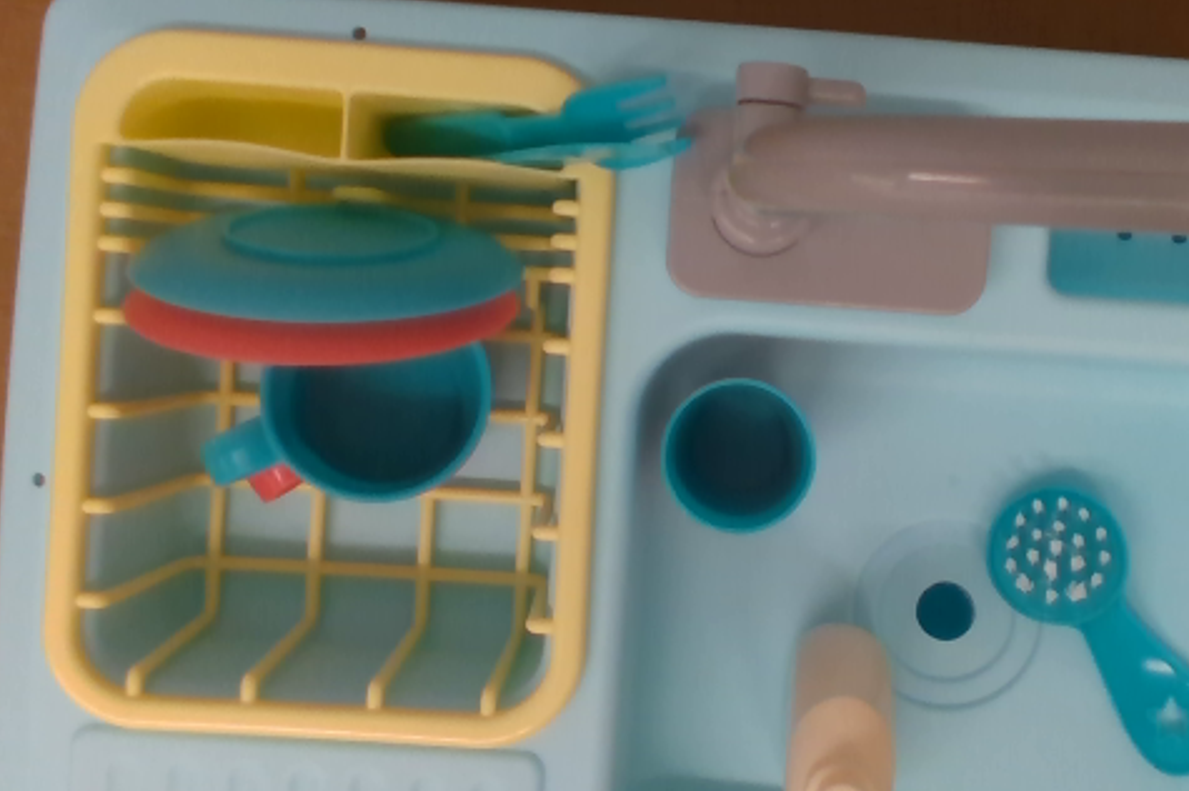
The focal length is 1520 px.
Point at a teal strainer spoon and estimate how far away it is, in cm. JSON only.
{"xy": [1057, 549], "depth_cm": 45.1}
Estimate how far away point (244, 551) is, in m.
0.47
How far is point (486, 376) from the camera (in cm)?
40.6
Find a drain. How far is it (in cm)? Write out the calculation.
Location: (957, 644)
Endpoints: (893, 536), (990, 694)
Size in pixels = √((990 − 893)² + (694 − 536)²) = 185 px
Real size ≈ 5.7 cm
Distance from the camera = focal length × real size ÷ size in pixels = 1520 × 5.7 ÷ 185 = 46.8 cm
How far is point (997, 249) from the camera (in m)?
0.41
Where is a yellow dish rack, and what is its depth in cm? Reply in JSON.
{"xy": [211, 607], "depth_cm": 46.6}
